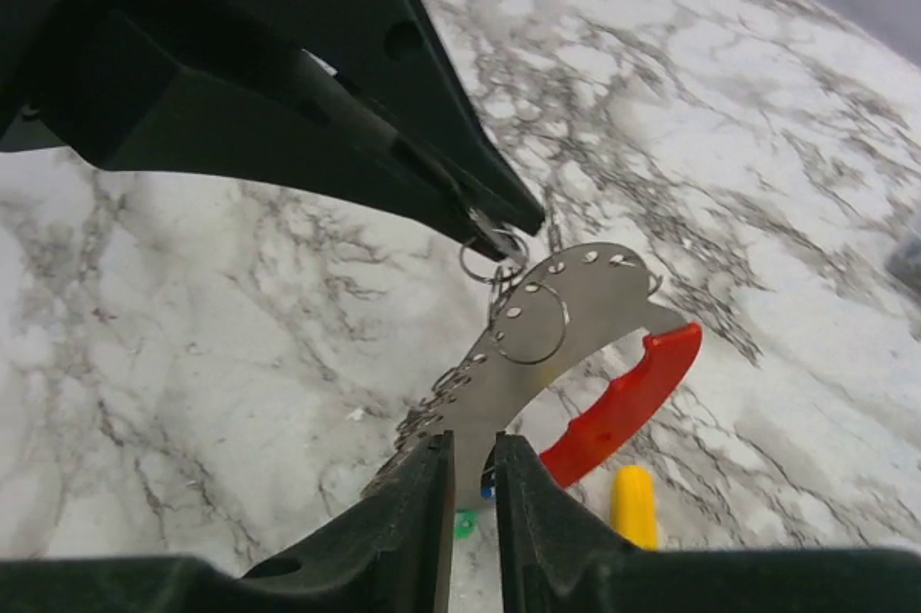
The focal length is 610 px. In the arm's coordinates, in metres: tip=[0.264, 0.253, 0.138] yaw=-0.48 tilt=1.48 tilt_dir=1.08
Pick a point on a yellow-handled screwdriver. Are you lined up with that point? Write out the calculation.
Yellow-handled screwdriver: at (632, 507)
Where the gripper would land if it went straight down: (463, 591)
Error right in the picture: about 0.072 m
Error up in the picture: about 0.033 m
Picture right, in the arm's axes = (cos(yaw), sin(yaw)) = (cos(-0.48), sin(-0.48)) = (0.887, -0.462)
Picture up, in the arm's axes = (-sin(yaw), cos(yaw)) = (0.462, 0.887)
Move = error right * picture right + error up * picture up = 0.072 * (0.887, -0.462) + 0.033 * (0.462, 0.887) = (0.079, -0.004) m
New position = tip + move = (0.264, 0.253) + (0.079, -0.004) = (0.343, 0.249) m
Length of the move = sqrt(0.079^2 + (-0.004)^2) = 0.079 m
Lined up (within 0.02 m)? 0.079 >= 0.02, so no
